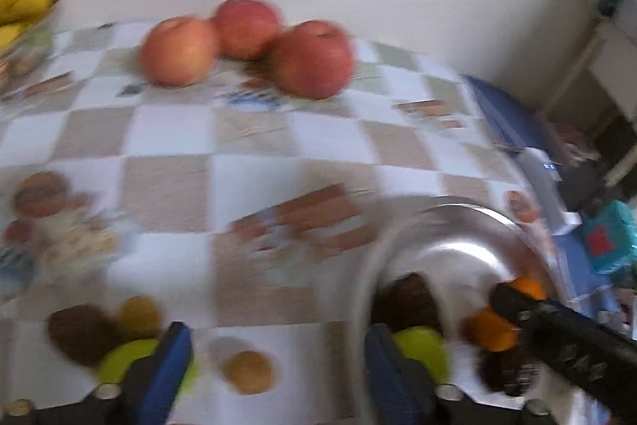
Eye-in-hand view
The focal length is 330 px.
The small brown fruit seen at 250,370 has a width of 2.6 centimeters.
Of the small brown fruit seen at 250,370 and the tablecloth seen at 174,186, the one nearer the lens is the small brown fruit.
